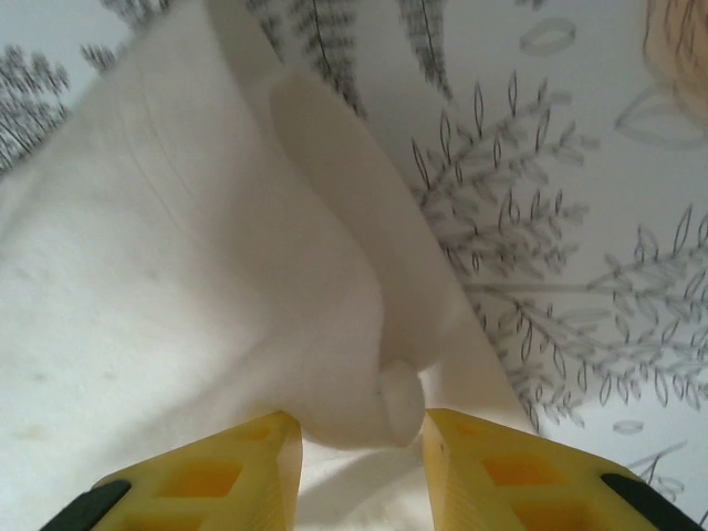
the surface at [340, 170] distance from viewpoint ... 8.8 cm
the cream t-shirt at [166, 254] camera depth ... 9.0 cm
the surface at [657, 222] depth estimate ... 8.4 cm
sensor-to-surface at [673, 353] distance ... 8.9 cm
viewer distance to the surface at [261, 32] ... 8.9 cm
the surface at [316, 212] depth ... 8.9 cm
